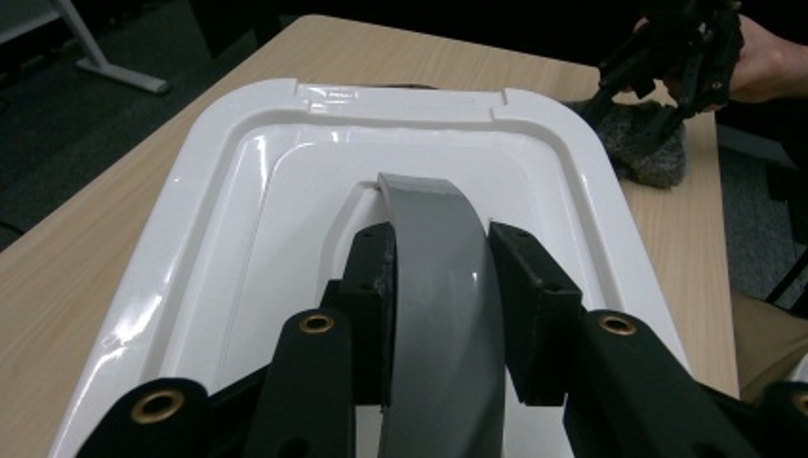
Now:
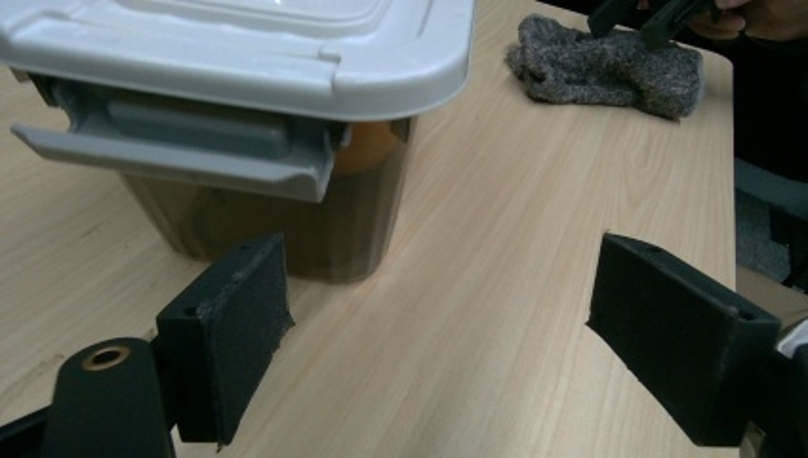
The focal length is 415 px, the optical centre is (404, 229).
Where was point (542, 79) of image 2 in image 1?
hidden
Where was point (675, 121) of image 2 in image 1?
[666, 189]
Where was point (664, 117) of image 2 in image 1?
[655, 186]
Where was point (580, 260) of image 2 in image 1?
hidden
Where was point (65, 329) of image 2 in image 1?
out of view
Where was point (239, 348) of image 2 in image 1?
on the gripper
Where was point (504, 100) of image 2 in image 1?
hidden
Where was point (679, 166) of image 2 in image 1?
[675, 246]
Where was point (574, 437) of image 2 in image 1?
out of view
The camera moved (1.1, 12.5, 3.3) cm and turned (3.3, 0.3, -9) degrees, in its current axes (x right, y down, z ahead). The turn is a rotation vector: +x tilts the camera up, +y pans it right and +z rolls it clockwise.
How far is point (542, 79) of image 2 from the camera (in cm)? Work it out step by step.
In image 1: hidden, so can't triangulate
Depth ≈ 37.0 cm
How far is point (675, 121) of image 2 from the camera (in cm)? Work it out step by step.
In image 1: (666, 189)
Lens distortion: small
With the camera's turn undone = (666, 189) rotated by (-3.3, -0.3, 9) degrees = (664, 254)
Parallax in y = 254 - 121 = 133 px
Pixels from centre = 254 - 229 = 25 px
Depth = (focal length · move down - pixels from centre · move ahead) / parallax = (415 · 12.5 - 25 · 3.3) / 133 = (5187.5 - 82.5) / 133 = 5105 / 133 = 38.4 cm
